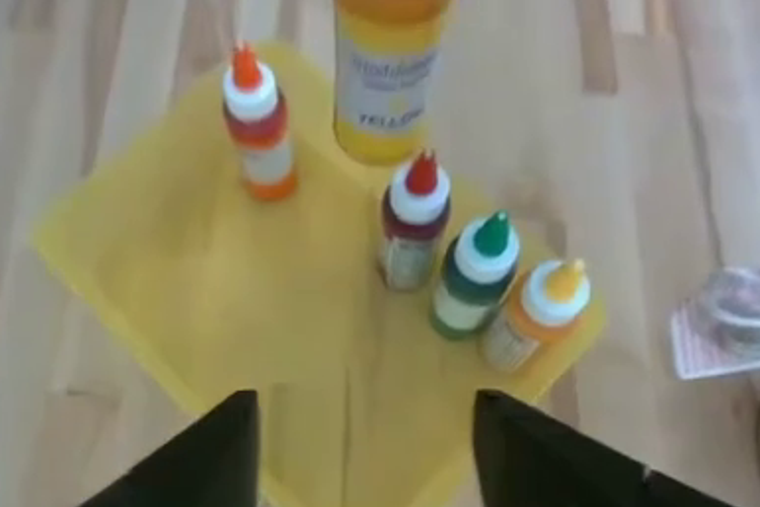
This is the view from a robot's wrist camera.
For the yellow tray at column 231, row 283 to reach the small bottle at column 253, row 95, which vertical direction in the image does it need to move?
up

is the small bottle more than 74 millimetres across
No

